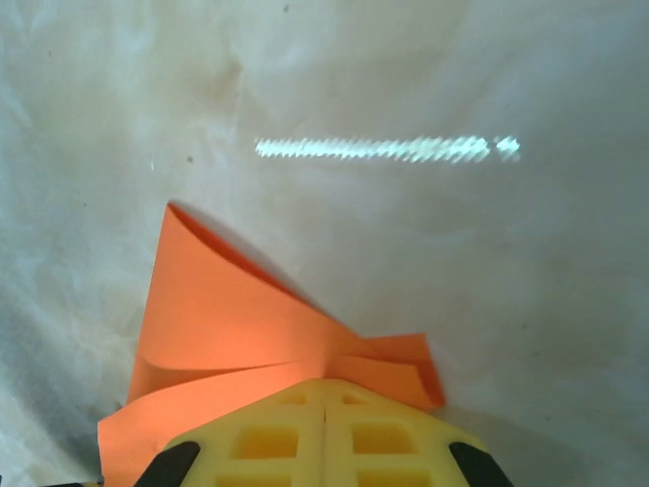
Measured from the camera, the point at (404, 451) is 7 cm away.
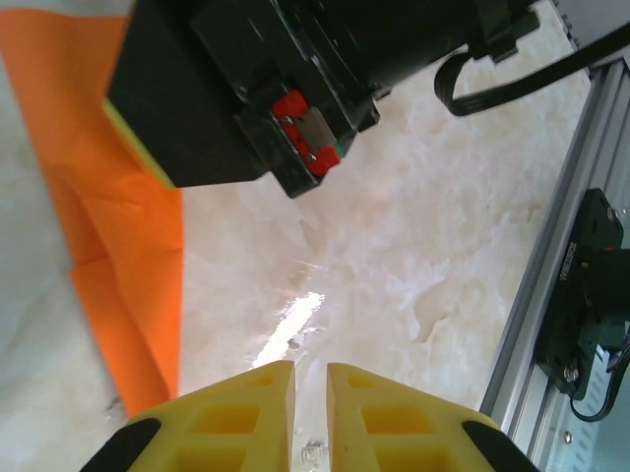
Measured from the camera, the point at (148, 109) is 12 cm away.
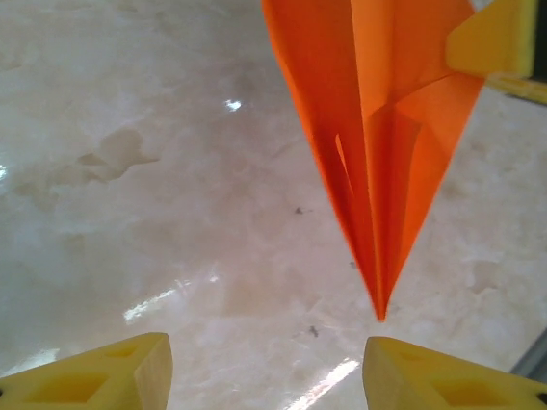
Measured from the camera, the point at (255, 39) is 30 cm away.
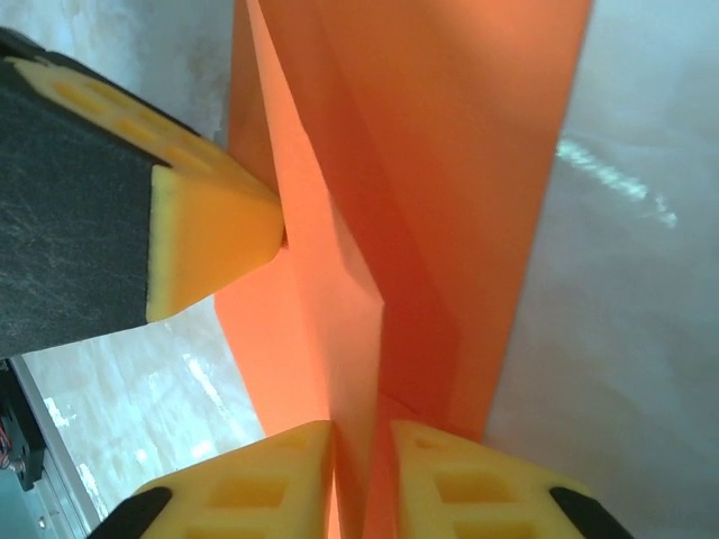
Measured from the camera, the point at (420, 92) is 9 cm away.
